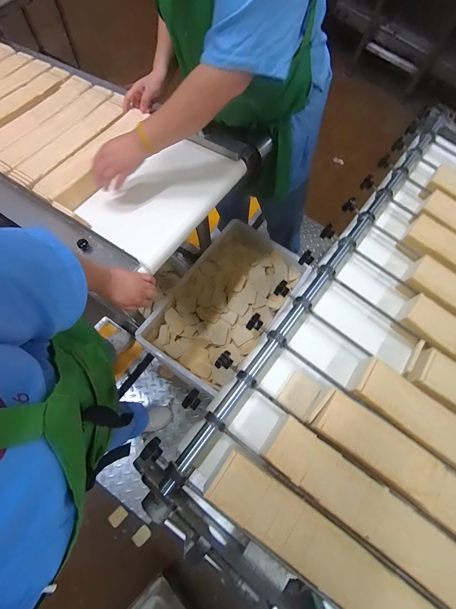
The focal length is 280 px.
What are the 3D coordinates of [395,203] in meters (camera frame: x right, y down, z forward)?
(0.427, -0.257, 0.711)

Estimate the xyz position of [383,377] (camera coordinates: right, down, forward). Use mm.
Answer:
(282, 133, 505)

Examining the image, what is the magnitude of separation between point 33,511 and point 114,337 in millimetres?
1202

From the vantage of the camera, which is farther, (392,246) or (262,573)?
(392,246)

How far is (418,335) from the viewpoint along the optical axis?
0.54 m

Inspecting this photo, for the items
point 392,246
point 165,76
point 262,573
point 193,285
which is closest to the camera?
point 262,573

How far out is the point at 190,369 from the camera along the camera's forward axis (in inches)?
41.86

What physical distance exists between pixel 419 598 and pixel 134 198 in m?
0.91

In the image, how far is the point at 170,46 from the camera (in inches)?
28.94

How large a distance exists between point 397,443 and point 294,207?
2.784ft

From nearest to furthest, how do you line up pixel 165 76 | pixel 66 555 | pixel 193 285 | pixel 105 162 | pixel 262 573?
pixel 66 555
pixel 262 573
pixel 105 162
pixel 165 76
pixel 193 285

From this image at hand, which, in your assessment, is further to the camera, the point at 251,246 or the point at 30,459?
the point at 251,246

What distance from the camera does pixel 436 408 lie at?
0.49 m

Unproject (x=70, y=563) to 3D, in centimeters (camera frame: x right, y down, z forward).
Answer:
(-71.0, 117.0, 125.9)

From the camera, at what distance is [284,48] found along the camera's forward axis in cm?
51.8

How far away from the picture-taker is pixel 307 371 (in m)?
0.54

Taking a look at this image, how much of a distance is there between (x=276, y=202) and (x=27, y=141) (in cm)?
77.2

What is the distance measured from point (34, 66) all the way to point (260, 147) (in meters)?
0.77

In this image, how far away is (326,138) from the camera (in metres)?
2.28

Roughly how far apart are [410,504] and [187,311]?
82.3 cm

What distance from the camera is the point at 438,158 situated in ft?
2.64

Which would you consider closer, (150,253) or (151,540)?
(150,253)

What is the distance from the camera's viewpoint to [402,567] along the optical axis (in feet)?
1.31
